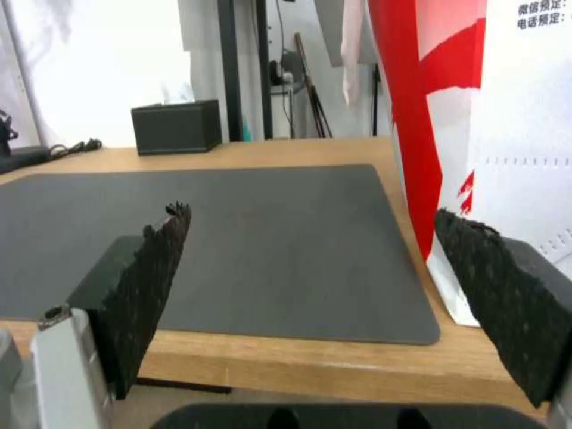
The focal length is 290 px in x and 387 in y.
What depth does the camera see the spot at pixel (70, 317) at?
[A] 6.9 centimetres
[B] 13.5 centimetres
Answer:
[A]
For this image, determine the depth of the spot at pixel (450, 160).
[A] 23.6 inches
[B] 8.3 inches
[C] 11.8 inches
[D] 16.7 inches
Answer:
[B]
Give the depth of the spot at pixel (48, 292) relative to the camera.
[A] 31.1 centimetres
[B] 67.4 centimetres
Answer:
[A]
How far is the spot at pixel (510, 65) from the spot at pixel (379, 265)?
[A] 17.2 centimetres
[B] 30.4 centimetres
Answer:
[A]
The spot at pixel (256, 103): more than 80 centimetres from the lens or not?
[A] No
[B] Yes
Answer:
[B]
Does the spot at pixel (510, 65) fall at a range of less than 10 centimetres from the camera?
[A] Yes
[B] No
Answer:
[B]
